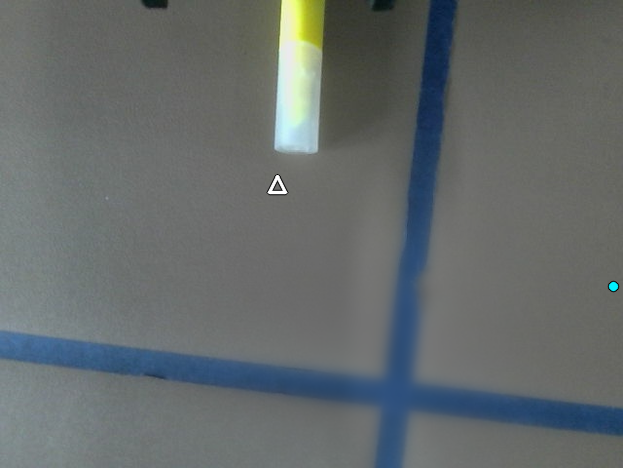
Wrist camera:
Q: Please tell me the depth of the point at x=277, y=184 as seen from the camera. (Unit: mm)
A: 168 millimeters
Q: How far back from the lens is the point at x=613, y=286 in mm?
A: 165 millimeters
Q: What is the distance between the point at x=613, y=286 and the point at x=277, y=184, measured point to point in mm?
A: 130 millimeters
